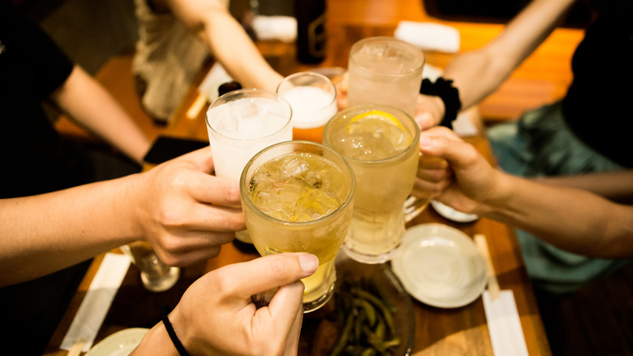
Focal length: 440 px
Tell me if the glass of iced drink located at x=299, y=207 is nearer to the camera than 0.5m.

yes

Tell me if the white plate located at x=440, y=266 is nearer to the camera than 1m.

yes

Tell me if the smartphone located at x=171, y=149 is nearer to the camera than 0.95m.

yes

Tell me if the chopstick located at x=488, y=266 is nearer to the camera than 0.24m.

no

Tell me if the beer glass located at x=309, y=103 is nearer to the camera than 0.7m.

yes

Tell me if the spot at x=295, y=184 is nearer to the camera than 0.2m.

no

